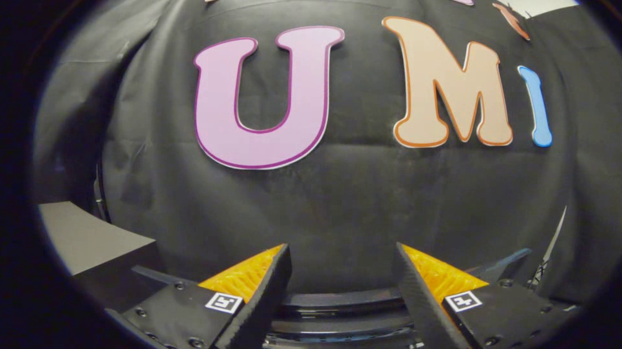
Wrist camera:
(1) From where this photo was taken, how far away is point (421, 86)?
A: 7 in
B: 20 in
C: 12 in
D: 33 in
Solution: C
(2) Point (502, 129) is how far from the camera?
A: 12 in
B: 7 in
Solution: A
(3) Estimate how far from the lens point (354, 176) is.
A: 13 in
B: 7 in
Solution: A
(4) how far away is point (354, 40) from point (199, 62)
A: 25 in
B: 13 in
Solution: B
